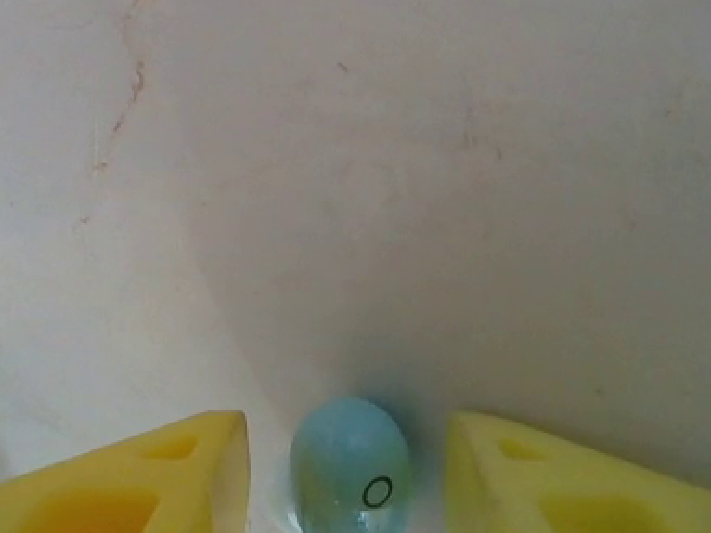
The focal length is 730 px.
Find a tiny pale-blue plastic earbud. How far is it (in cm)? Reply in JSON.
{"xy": [348, 459], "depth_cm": 8.8}
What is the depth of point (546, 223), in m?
0.077
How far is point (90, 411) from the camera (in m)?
0.143
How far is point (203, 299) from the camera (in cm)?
11.3
